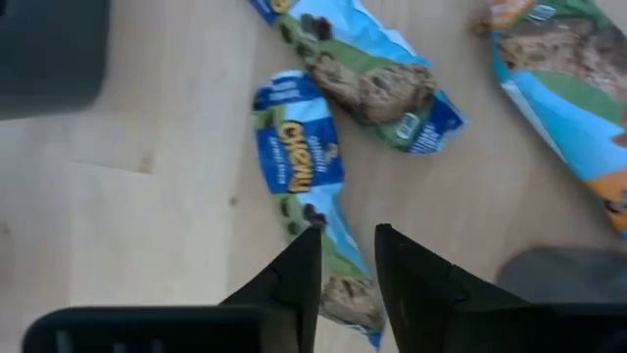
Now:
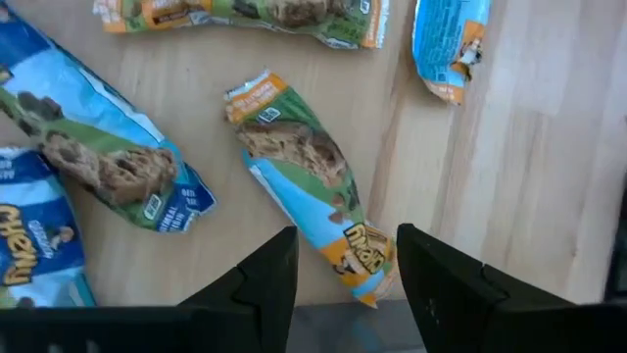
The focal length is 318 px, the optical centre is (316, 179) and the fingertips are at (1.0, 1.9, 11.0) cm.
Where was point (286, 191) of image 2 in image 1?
[551, 109]
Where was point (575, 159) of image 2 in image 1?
out of view
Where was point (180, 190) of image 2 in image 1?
[438, 107]
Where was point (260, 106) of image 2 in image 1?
[527, 4]
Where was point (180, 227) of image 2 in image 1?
[434, 148]
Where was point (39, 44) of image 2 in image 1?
out of view
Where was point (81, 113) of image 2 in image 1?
[345, 32]
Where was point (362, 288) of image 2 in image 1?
out of view
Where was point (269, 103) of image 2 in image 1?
[537, 1]
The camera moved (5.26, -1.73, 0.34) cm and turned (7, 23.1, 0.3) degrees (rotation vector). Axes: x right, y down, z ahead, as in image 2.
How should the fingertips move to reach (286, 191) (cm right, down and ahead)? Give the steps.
In image 1: (551, 109)
Lens distortion: small
Without the rotation = (551, 109) rotated by (-7, -23.1, -0.3) degrees = (389, 157)
Shift in x = 389 - 286 = 103 px
Pixels from centre = 389 - 316 = 73 px
Depth = (focal length * move right - pixels from centre * move ahead) / shift = (318 * 5.26 - 73 * 0.34) / 103 = (1672.68 - 24.82) / 103 = 1647.86 / 103 = 16.0 cm
Right of the camera = (x - centre x) * depth / focal length = (286 - 316) * 16.0 / 318 = -1.5 cm
Down from the camera = (y - centre y) * depth / focal length = (191 - 179) * 16.0 / 318 = 0.6 cm
From the fingertips = (right, down, depth) - fingertips = (-1.5, 0.6, 16.0) - (1.0, 1.9, 11.0) = (-2.5, -1.3, 5.0) cm
Between the fingers? no
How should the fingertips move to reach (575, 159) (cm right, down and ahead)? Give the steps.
In image 1: out of view, so can't triangulate
Estimated depth: about 23.9 cm
Right of the camera: about 19.8 cm
Down from the camera: about -1.6 cm
From the fingertips = (right, down, depth) - fingertips = (19.8, -1.6, 23.9) - (1.0, 1.9, 11.0) = (18.8, -3.5, 12.9) cm
Between the fingers? no
